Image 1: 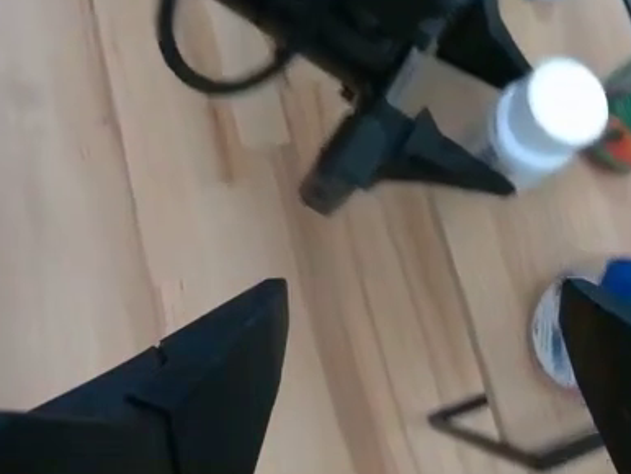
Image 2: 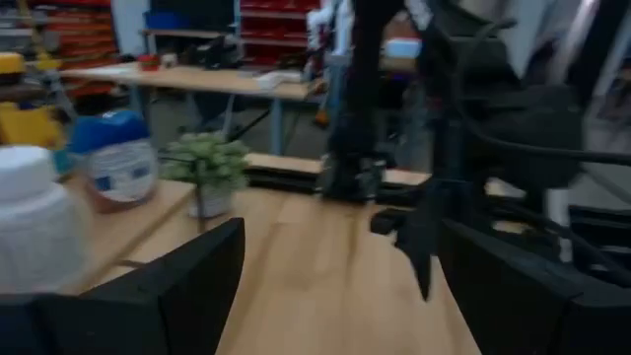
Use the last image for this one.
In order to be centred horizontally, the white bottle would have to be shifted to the right.
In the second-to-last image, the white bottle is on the right.
